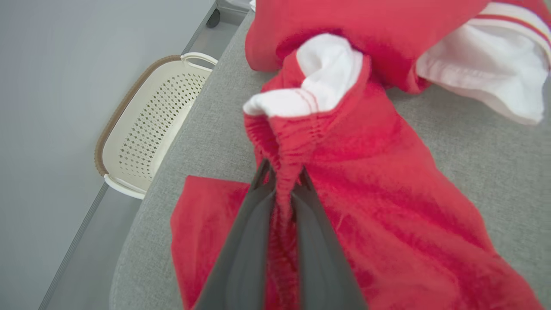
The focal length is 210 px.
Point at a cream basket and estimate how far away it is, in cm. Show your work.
Pixel: (148, 117)
Opposite edges: (111, 186), (182, 55)
Span in the image = √((182 − 111)² + (186 − 55)²) = 149 px
True span ≈ 31.2 cm
Distance = focal length × true span / span in the image = 210 × 31.2 / 149 = 44.0 cm
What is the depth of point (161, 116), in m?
0.504
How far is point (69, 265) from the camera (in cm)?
45.2
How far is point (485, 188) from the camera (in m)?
0.134
